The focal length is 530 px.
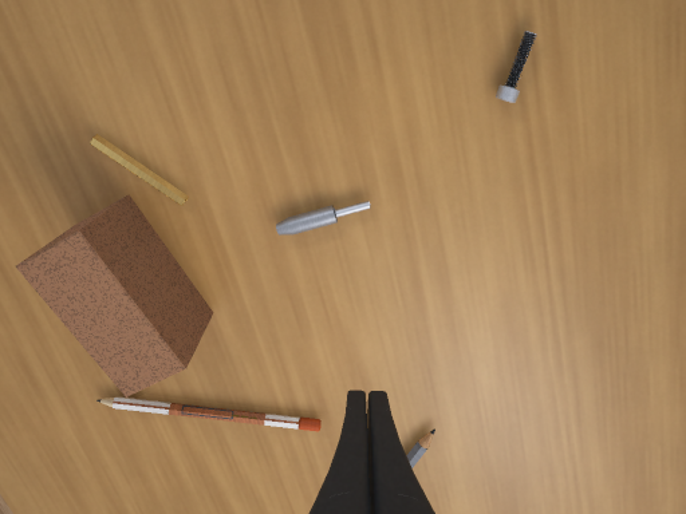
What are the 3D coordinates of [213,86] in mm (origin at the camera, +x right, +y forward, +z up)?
(-59, 240, 78)

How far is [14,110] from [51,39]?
3.9 centimetres

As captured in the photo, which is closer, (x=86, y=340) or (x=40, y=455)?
(x=86, y=340)

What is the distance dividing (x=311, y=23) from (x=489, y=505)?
0.304 m

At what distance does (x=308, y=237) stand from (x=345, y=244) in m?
0.019

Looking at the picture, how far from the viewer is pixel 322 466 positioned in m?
0.328

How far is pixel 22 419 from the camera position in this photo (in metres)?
0.316

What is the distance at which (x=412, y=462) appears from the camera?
1.036ft

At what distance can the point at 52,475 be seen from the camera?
1.093 ft

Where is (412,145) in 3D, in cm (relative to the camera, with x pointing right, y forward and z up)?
(3.3, 25.0, 5.3)

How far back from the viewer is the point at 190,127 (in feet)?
0.813

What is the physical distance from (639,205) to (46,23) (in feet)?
0.948

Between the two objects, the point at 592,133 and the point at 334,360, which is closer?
the point at 592,133

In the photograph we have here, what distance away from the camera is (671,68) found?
0.772 ft

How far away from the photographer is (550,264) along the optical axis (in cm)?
27.3

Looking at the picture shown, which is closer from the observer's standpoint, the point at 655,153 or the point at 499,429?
the point at 655,153

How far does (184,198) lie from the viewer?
256 mm

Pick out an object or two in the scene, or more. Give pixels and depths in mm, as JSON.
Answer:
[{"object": "box", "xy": [121, 296], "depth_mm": 222}, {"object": "pencil", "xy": [212, 412], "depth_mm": 305}, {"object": "bolt", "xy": [515, 75], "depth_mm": 231}, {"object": "plug", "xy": [316, 218], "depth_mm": 255}]
